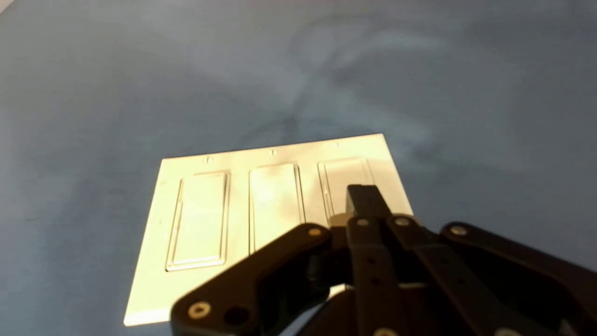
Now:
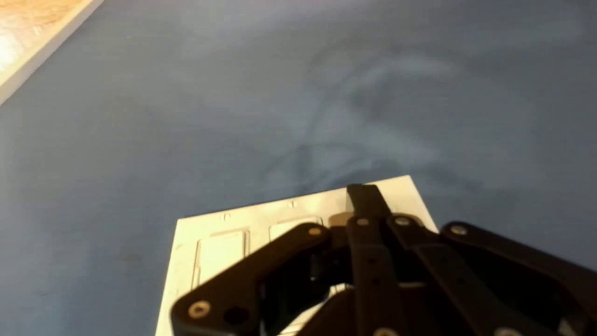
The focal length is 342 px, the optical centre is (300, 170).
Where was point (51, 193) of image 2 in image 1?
[32, 127]
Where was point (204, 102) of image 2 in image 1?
[191, 53]
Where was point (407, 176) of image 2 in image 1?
[380, 135]
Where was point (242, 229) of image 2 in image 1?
[224, 171]
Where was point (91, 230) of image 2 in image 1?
[75, 164]
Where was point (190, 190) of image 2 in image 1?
[175, 134]
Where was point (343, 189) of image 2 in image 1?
[320, 143]
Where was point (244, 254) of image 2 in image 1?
[224, 192]
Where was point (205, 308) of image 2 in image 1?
on the gripper
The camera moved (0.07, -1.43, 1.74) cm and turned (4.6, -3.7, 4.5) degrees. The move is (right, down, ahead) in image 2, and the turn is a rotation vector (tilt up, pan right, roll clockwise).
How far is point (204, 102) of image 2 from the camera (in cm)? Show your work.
Same point in image 1: (191, 53)
Lens distortion: small
Corrected for the turn = (191, 53) rotated by (-4.6, 3.7, -4.5) degrees = (210, 92)
Shift in y = 92 - 102 = -10 px
Pixels from centre = 92 - 170 = -78 px
Depth = (focal length · move down - pixels from centre · move ahead) / shift = (342 · (-1.43) - (-78) · 1.74) / (-10) = (-489.06 - (-135.72)) / (-10) = -353.34 / (-10) = 35.3 cm
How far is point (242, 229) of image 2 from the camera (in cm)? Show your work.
Same point in image 1: (224, 171)
Lens distortion: small
Corrected for the turn = (224, 171) rotated by (-4.6, 3.7, -4.5) degrees = (248, 203)
Shift in y = 203 - 229 = -26 px
Pixels from centre = 203 - 170 = 33 px
Depth = (focal length · move down - pixels from centre · move ahead) / shift = (342 · (-1.43) - 33 · 1.74) / (-26) = (-489.06 - 57.42) / (-26) = -546.48 / (-26) = 21.0 cm
